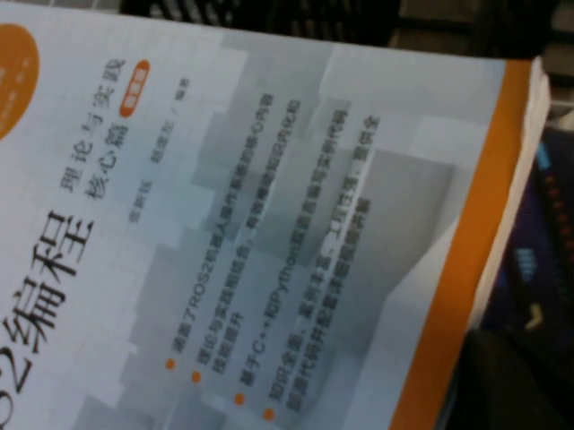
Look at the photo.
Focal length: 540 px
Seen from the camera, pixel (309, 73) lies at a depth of 5.3 inches.
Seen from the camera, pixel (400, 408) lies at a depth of 4.5 inches.
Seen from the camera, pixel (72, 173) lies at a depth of 6.2 inches.
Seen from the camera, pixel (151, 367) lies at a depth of 5.4 inches.
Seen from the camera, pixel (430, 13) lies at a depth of 12.4 inches.
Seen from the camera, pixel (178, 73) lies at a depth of 5.9 inches.
